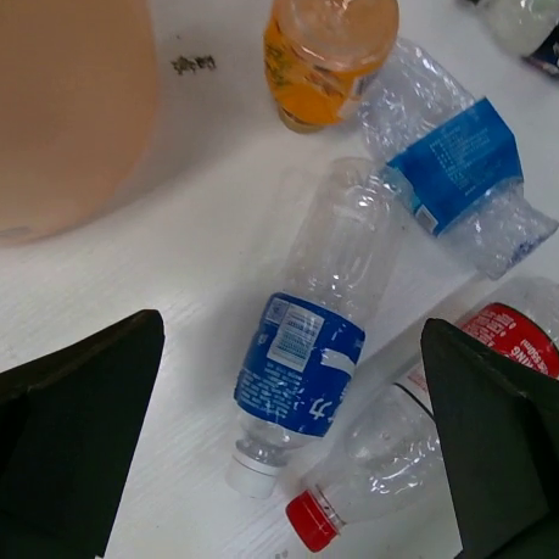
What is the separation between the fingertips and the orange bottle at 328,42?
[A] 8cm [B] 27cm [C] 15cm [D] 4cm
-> C
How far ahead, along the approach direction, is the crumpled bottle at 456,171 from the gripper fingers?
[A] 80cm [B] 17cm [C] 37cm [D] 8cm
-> B
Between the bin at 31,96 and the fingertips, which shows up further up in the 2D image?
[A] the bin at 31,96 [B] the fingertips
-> A
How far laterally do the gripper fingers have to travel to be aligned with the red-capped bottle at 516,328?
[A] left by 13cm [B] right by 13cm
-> B
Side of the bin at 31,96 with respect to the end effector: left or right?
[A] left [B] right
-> A
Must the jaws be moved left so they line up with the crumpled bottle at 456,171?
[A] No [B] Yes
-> A
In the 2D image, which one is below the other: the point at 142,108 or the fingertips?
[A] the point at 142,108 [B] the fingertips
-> B
